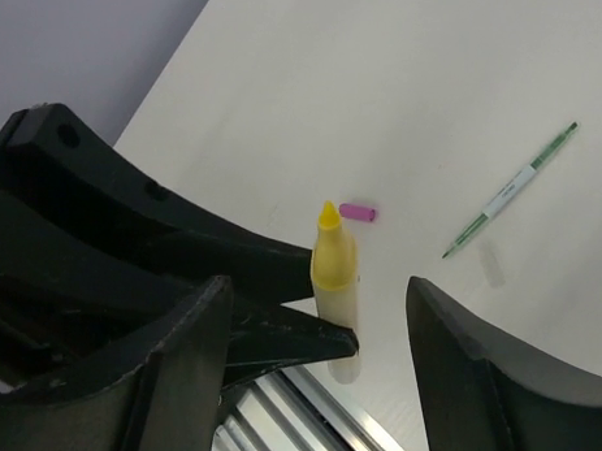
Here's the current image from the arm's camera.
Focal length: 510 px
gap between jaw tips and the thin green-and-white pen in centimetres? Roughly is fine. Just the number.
28
